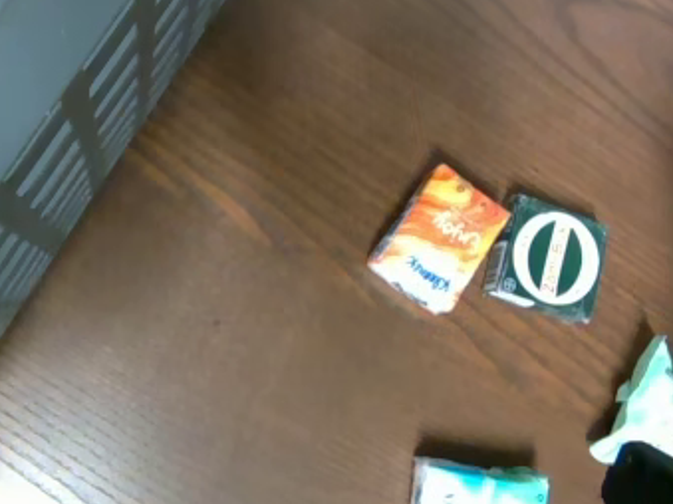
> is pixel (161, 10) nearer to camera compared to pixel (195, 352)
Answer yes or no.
yes
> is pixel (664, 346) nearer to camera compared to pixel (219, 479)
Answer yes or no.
no
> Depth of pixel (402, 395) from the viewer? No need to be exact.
390 millimeters
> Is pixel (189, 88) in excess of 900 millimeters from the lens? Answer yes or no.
no
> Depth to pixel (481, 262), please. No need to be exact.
411 millimeters
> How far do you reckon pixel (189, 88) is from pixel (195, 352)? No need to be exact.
157 millimeters
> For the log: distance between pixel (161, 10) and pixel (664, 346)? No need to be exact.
364 millimeters
